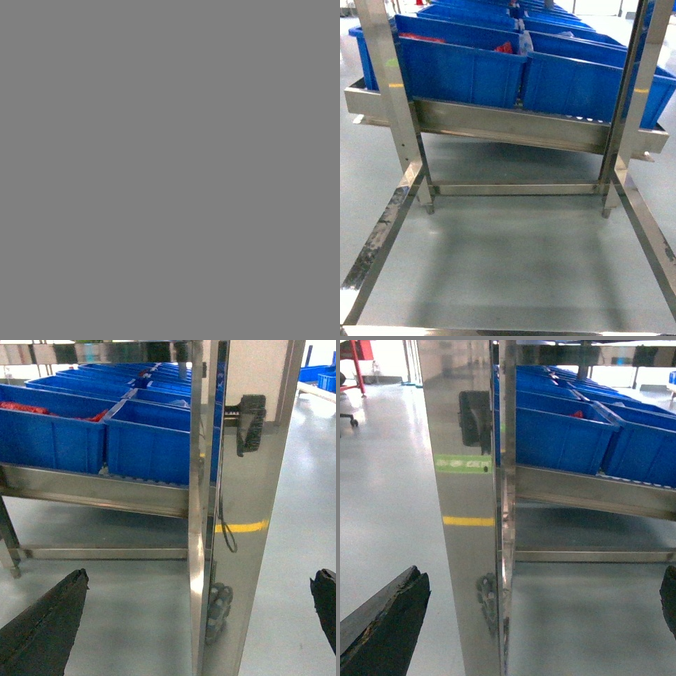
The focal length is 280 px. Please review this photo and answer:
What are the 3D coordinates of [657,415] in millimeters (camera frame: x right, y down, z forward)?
(594, -368, 1097)

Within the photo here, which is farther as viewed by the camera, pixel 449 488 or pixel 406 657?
pixel 449 488

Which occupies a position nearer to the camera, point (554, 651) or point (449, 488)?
point (449, 488)

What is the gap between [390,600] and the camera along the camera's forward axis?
7.8 cm

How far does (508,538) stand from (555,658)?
313 millimetres

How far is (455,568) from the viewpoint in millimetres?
207

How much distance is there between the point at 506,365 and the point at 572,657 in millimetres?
692

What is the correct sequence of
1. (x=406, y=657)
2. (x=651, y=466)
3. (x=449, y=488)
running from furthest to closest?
(x=651, y=466) > (x=449, y=488) > (x=406, y=657)

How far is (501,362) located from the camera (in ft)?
2.061

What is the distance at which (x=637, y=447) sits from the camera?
825 mm

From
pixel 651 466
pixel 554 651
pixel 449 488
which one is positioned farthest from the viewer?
pixel 651 466

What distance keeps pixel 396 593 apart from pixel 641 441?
0.875m

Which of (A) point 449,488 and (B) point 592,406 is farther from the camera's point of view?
(B) point 592,406

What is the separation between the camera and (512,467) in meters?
0.717

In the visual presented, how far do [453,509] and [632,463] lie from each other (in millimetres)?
802

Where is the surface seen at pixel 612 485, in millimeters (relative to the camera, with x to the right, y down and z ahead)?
(312, -68, 829)

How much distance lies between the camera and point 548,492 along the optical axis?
0.849 metres

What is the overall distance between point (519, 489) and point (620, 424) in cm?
34.7

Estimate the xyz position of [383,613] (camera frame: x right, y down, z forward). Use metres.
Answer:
(-0.033, 0.028, 0.074)

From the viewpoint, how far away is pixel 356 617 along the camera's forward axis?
0.241 ft

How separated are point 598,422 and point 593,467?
0.447 ft

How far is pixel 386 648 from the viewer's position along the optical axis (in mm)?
75

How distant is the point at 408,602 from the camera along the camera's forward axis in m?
0.086
